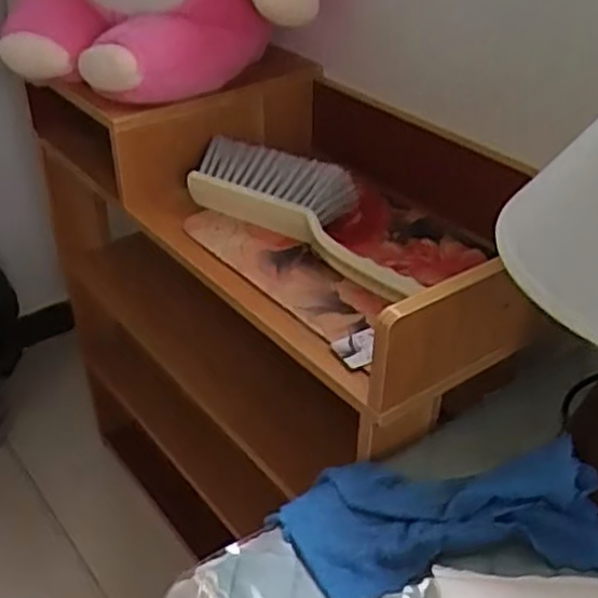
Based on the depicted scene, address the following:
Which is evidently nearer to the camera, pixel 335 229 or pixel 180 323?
pixel 335 229

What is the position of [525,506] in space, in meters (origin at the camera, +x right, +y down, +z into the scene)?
(0.143, 0.131, 0.487)

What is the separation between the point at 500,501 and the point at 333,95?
0.47 metres

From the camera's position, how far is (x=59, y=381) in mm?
1359

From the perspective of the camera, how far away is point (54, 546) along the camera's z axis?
1.11 meters

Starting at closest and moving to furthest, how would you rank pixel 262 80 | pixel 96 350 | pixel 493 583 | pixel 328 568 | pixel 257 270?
pixel 493 583 → pixel 328 568 → pixel 257 270 → pixel 262 80 → pixel 96 350

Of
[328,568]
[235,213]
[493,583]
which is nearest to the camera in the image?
[493,583]

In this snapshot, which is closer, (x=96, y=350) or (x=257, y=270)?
(x=257, y=270)

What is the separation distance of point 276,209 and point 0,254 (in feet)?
2.72

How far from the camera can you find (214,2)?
73.1 centimetres

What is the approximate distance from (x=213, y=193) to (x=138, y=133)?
0.312ft

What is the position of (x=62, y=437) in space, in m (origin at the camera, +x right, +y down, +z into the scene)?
(-0.420, 0.246, 1.355)

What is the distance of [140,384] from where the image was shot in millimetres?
1083

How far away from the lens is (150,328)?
90.6 centimetres

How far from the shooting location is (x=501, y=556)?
471 mm

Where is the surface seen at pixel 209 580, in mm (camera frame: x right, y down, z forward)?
(-54, 169, 460)

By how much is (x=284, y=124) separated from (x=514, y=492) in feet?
1.59

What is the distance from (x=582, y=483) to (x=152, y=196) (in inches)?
19.24

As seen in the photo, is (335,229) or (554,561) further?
(335,229)

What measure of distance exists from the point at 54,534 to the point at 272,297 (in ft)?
2.27

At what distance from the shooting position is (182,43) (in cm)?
72.3

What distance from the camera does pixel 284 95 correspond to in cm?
81.8

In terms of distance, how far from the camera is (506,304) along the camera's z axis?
544mm
